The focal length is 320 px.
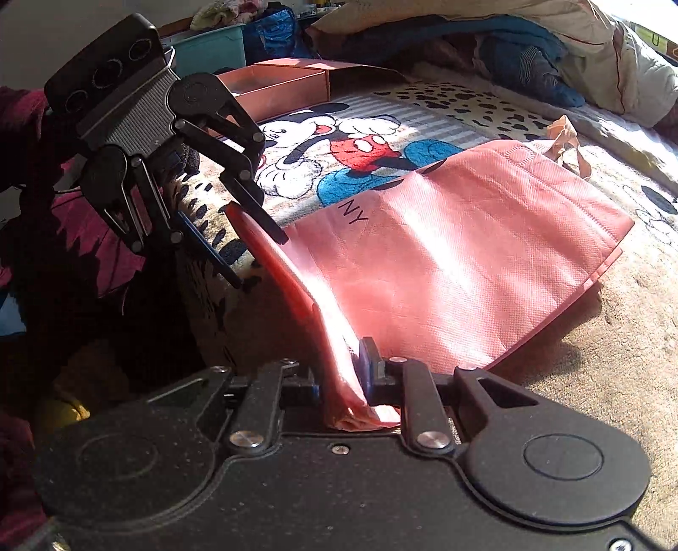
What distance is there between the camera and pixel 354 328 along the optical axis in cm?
16.9

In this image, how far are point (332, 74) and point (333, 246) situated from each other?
0.442 metres

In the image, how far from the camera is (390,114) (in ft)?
1.365

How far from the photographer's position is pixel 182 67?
3.524 ft

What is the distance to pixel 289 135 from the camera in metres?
0.391

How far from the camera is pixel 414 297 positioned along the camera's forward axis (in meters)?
0.176

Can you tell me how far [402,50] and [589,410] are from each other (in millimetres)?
840

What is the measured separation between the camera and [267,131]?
0.415m

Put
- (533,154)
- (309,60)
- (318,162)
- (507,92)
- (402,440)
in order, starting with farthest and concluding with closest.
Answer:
(309,60) > (507,92) > (318,162) > (533,154) > (402,440)

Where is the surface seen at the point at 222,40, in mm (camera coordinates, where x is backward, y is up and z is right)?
(-1107, 1102, -559)

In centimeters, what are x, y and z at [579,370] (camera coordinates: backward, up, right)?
(-13.6, -5.5, 13.7)

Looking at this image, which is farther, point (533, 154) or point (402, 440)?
point (533, 154)

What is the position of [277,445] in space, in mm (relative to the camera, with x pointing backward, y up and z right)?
(-55, -34, -12)

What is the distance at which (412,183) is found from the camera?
0.772 ft

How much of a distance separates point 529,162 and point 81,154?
0.332 meters

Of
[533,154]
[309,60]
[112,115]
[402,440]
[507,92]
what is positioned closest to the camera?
[402,440]

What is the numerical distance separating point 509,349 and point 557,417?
0.332ft

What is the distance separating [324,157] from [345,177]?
0.052 meters

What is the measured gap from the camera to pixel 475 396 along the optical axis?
71 millimetres

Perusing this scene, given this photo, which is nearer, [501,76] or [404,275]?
[404,275]

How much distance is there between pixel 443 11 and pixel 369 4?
10.86 inches

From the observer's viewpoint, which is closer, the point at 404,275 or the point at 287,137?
the point at 404,275

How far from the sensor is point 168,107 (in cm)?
17.3
